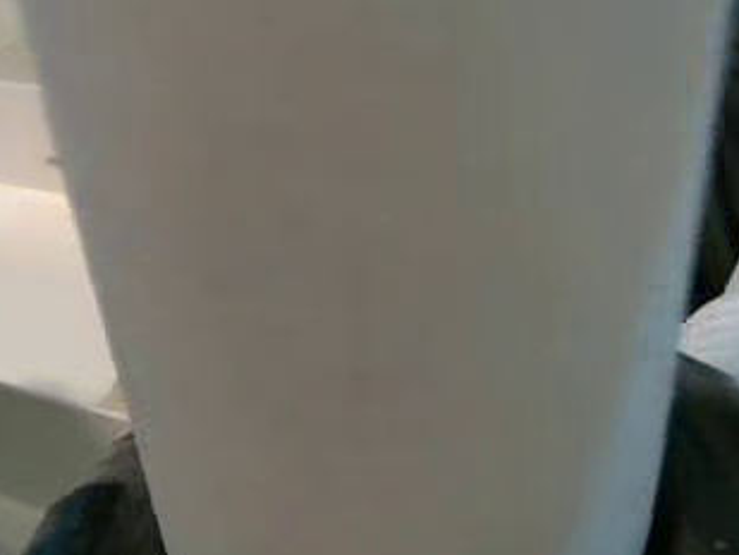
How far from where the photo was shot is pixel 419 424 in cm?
5.3

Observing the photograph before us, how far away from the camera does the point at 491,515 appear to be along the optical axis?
5.6 centimetres

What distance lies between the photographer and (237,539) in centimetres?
5.8

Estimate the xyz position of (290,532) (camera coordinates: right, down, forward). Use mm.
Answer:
(-5, 15, 56)

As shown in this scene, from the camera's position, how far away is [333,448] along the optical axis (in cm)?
5.3

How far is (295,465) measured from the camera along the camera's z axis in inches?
2.14

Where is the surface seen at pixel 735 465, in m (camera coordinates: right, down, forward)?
(0.023, 0.012, 0.063)

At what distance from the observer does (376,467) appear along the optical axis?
2.11 inches

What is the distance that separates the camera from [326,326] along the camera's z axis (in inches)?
2.03

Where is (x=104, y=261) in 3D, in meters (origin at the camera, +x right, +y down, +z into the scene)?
(-0.016, -0.001, 0.057)

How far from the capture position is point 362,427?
5.3 centimetres

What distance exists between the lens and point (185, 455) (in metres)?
0.058
